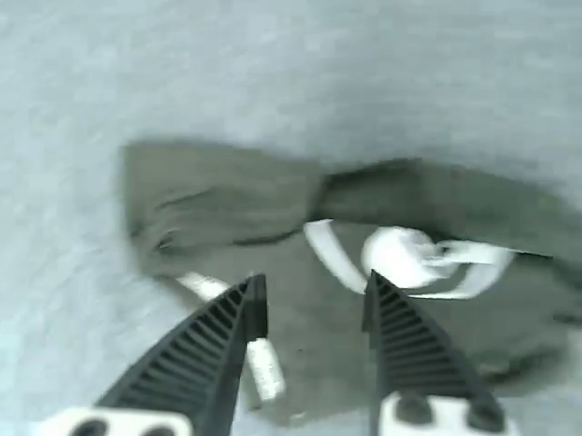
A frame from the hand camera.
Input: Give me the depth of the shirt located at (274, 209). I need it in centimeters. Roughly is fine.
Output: 27 cm
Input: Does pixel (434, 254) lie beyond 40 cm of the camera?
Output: no
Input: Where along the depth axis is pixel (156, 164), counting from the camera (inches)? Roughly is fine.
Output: 11 in
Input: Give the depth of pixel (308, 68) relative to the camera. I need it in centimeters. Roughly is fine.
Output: 28 cm
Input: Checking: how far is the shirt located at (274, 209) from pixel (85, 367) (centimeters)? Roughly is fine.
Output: 16 cm
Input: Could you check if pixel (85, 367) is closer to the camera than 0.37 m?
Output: yes
